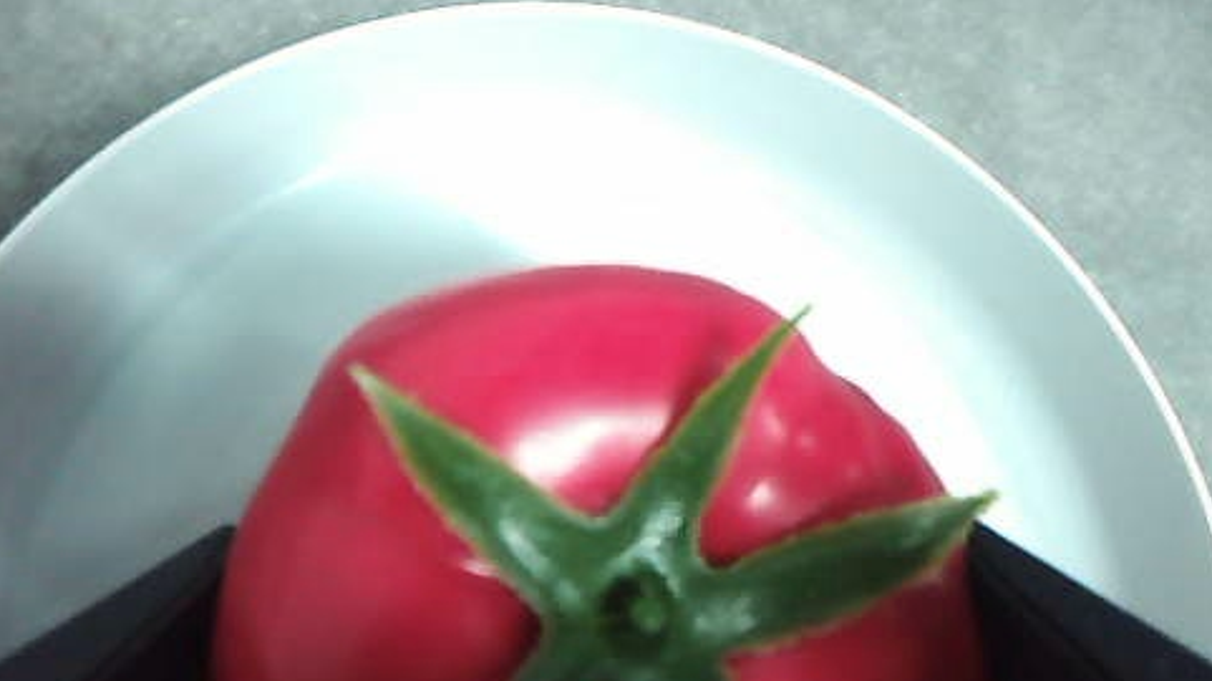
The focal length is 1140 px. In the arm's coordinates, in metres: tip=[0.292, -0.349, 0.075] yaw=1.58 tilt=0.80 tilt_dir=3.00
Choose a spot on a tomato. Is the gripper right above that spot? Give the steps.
Tomato: at (593, 591)
Spot straight below the gripper: (607, 551)
Gap right in the picture: about -0.007 m
Gap up in the picture: about -0.010 m
Picture right, in the arm's axes = (cos(yaw), sin(yaw)) = (cos(1.58), sin(1.58)) = (-0.009, 1.000)
Picture up, in the arm's axes = (-sin(yaw), cos(yaw)) = (-1.000, -0.009)
Move = gap right * picture right + gap up * picture up = -0.007 * (-0.009, 1.000) + (-0.010) * (-1.000, -0.009) = (0.010, -0.007) m
Target = tip + move = (0.292, -0.349) + (0.010, -0.007) = (0.302, -0.356) m
Length of the move = sqrt(0.010^2 + (-0.007)^2) = 0.012 m
Lined up (within 0.02 m)? 0.012 < 0.02, so yes
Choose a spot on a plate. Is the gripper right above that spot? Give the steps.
Plate: at (94, 407)
Spot straight below the gripper: (607, 551)
Gap right in the picture: about -0.066 m
Gap up in the picture: about 0.026 m
Picture right, in the arm's axes = (cos(yaw), sin(yaw)) = (cos(1.58), sin(1.58)) = (-0.009, 1.000)
Picture up, in the arm's axes = (-sin(yaw), cos(yaw)) = (-1.000, -0.009)
Move = gap right * picture right + gap up * picture up = -0.066 * (-0.009, 1.000) + 0.026 * (-1.000, -0.009) = (-0.025, -0.066) m
Target = tip + move = (0.292, -0.349) + (-0.025, -0.066) = (0.267, -0.415) m
Length of the move = sqrt((-0.025)^2 + (-0.066)^2) = 0.071 m
Lined up (within 0.02 m)? 0.071 >= 0.02, so no
